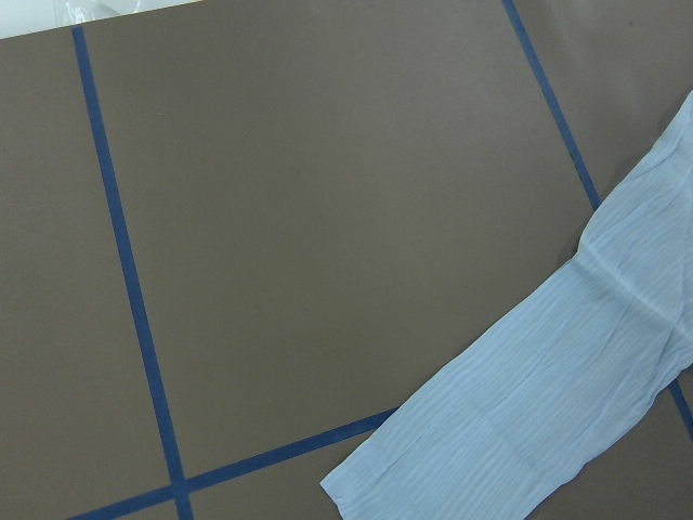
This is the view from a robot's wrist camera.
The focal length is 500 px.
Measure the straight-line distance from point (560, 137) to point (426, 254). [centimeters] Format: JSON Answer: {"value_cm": 17.5}
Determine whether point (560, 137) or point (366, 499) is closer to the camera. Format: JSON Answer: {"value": "point (366, 499)"}
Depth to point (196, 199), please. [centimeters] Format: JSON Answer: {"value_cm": 41.7}
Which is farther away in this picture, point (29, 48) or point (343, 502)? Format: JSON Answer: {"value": "point (29, 48)"}
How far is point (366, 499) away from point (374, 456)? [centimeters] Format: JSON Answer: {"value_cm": 3.1}
